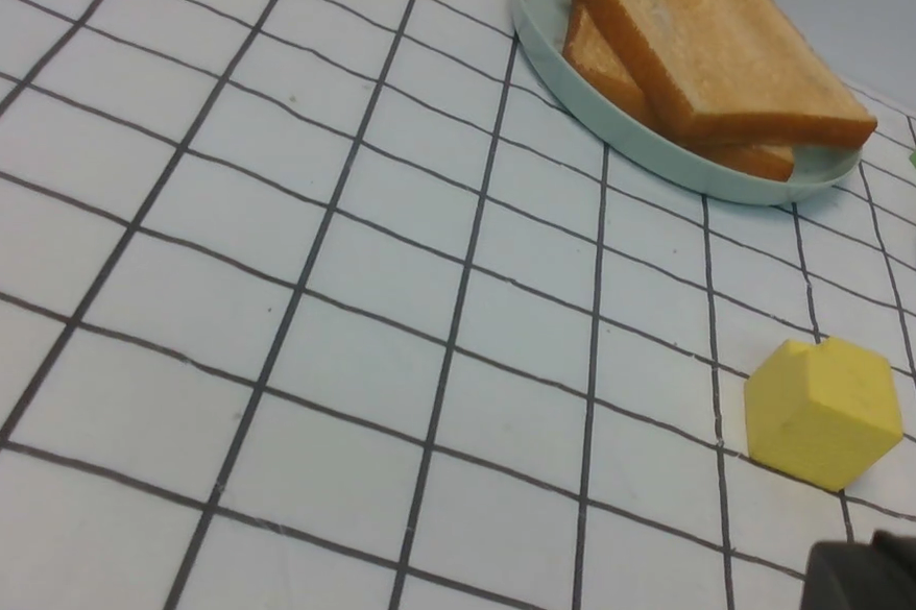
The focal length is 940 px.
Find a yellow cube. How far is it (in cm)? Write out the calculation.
Location: (820, 410)
Edge pixels: (819, 344), (827, 490)
Size in the image = √((827 - 819)² + (490 - 344)²) = 146 px
Real size ≈ 4.9 cm
Depth = focal length × real size / size in the image = 940 × 4.9 / 146 = 31.5 cm
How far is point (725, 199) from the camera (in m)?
0.403
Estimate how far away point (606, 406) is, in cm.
29.5
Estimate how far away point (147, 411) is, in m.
0.227
